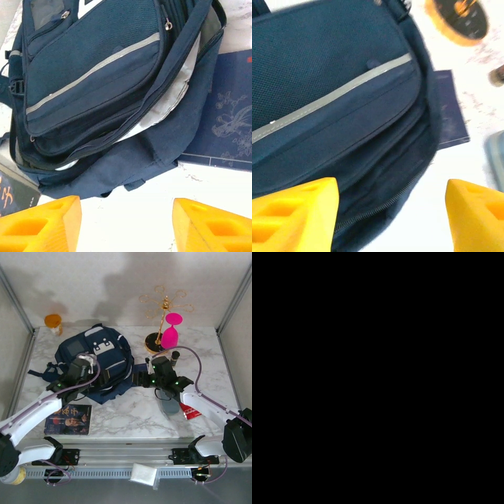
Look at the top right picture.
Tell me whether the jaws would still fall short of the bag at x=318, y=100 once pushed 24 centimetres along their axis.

nope

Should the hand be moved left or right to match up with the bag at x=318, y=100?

Left, as far as I can tell.

